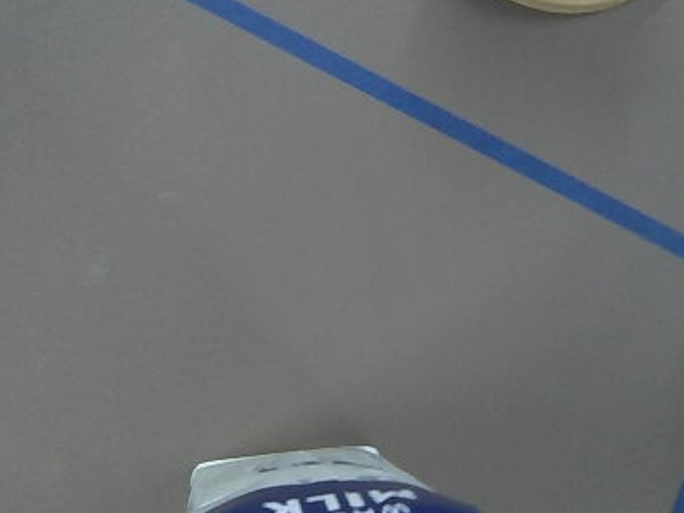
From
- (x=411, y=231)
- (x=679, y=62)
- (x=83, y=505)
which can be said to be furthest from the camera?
(x=679, y=62)

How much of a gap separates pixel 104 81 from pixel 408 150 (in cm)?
13.1

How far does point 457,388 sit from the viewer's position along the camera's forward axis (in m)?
0.34

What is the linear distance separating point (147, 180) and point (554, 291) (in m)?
0.18

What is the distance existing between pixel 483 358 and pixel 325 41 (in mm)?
152

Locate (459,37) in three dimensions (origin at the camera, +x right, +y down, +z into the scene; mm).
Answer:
(51, -96, 366)

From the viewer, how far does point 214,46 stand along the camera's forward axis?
1.141ft

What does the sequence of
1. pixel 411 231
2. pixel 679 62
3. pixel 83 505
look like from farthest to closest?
pixel 679 62, pixel 411 231, pixel 83 505

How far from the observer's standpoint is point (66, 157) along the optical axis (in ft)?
1.09

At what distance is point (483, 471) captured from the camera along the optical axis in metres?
0.34

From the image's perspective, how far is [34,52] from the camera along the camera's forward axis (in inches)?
13.19

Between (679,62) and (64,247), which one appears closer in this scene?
(64,247)

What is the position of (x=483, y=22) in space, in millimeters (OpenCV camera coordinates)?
(63, -104, 369)

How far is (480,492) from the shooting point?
339 mm

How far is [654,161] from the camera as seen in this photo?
373 millimetres

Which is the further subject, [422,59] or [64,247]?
[422,59]

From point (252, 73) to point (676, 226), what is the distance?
0.645 ft

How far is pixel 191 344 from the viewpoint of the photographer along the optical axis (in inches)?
12.95

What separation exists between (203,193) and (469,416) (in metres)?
0.14

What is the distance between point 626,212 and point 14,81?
26.7 cm

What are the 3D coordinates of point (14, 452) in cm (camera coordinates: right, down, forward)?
(-12.7, 7.6, 31.2)

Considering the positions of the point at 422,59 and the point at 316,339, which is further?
the point at 422,59

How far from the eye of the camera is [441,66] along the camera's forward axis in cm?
36.3
